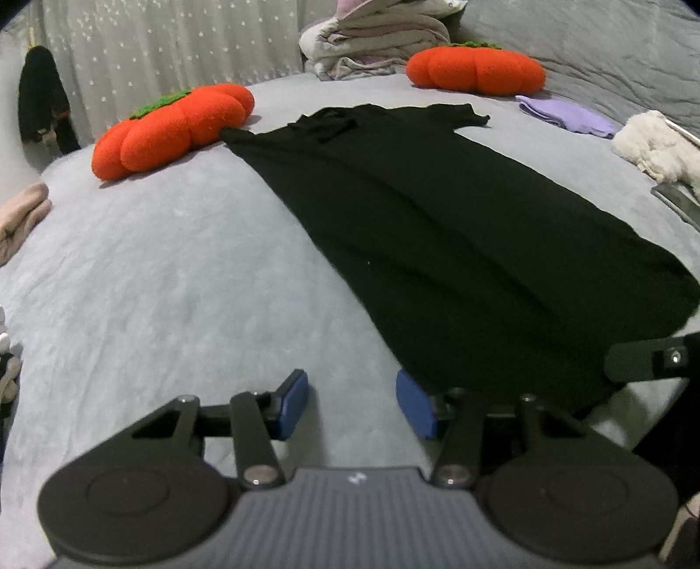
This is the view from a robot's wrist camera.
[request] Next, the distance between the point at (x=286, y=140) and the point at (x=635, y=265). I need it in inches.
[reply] 17.8 in
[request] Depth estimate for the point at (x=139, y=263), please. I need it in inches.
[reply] 10.5 in
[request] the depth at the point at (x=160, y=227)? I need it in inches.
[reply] 12.3 in
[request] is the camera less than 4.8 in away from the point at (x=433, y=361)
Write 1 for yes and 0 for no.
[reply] 0
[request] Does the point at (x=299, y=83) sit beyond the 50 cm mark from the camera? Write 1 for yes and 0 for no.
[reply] 1
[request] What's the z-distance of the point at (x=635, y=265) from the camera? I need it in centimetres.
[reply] 20.7 cm
